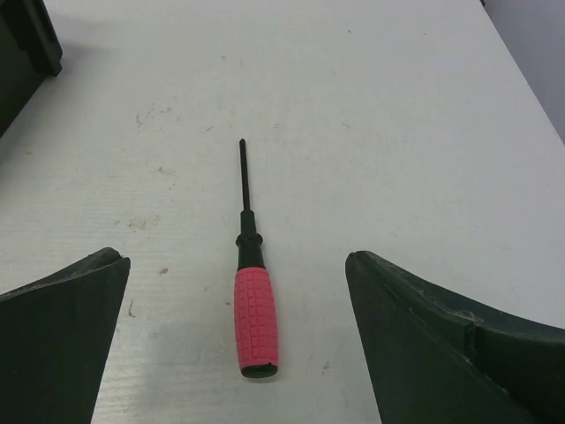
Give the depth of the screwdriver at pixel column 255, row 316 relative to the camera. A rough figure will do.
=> 19 centimeters
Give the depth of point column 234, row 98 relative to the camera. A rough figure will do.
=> 30 centimeters
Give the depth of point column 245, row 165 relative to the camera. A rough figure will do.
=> 27 centimeters
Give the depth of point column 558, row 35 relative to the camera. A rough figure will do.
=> 39 centimeters
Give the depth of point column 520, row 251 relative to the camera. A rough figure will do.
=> 27 centimeters
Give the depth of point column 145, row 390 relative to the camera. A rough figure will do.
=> 19 centimeters
